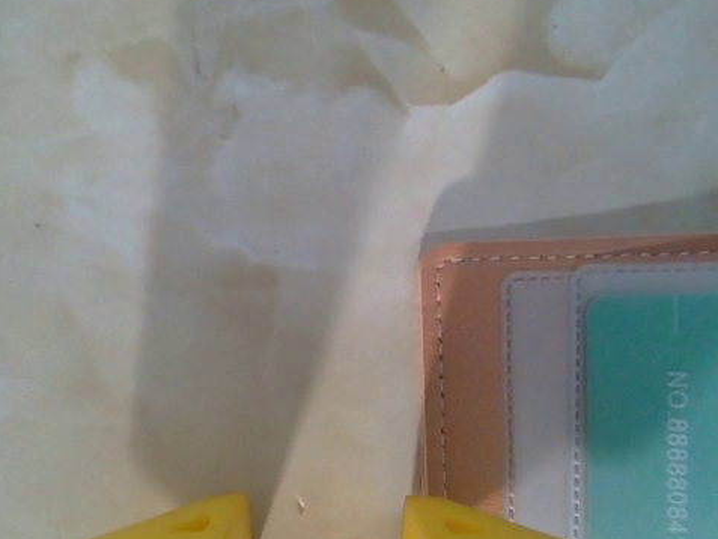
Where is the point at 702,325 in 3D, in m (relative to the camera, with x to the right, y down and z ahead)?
(0.054, 0.009, 0.096)

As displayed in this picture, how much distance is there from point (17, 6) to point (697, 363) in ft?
0.39

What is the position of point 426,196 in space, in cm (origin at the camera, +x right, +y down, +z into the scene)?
(1.1, -1.2, 9.8)

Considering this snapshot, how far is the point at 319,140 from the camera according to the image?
9.5cm

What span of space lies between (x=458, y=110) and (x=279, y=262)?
3.9 centimetres

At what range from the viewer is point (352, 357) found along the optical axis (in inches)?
3.75

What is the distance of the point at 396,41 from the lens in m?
0.10

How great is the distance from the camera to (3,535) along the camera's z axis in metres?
0.08

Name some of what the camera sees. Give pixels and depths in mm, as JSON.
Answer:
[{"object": "card holder", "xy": [470, 378], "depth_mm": 97}, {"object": "teal credit card", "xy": [696, 440], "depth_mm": 95}]

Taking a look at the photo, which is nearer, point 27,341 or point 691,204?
point 27,341

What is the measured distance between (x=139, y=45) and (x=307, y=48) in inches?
1.02

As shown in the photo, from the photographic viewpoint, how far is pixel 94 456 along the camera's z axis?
87mm

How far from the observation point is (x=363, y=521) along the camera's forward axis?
9.5 cm

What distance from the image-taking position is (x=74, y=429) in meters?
0.09

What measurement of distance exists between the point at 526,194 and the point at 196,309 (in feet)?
0.19

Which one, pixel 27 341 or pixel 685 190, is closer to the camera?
pixel 27 341

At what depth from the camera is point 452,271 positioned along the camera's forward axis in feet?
0.32
